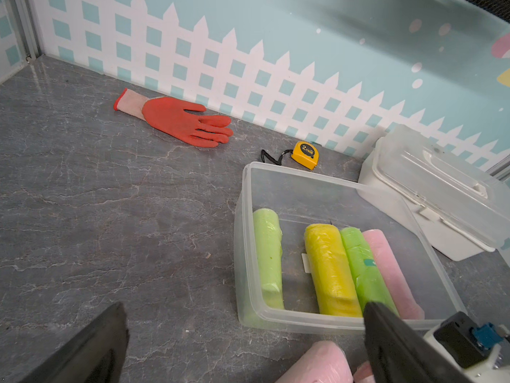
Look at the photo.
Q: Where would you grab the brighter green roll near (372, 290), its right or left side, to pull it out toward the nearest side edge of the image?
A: right
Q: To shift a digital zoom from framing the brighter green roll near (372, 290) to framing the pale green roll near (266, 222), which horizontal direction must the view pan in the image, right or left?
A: left
